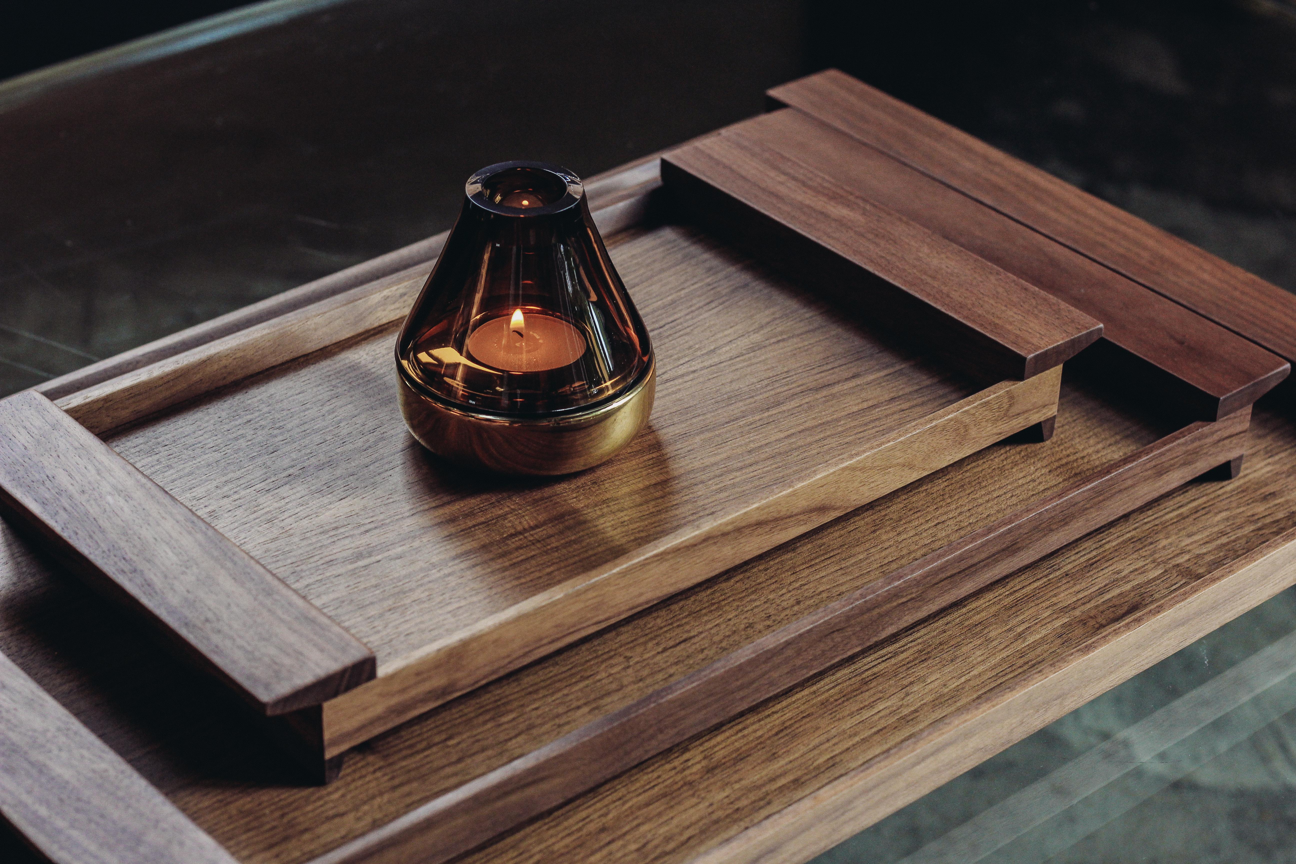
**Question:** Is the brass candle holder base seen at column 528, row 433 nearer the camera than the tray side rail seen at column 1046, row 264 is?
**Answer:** Yes.

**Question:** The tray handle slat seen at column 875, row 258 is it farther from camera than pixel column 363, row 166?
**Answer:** No.

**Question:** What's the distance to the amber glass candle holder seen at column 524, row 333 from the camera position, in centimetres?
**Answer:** About 75 centimetres.

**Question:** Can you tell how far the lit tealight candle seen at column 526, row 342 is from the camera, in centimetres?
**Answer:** About 75 centimetres.

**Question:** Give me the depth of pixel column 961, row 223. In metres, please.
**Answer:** About 0.94 metres.

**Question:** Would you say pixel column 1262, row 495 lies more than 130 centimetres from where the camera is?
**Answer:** No.

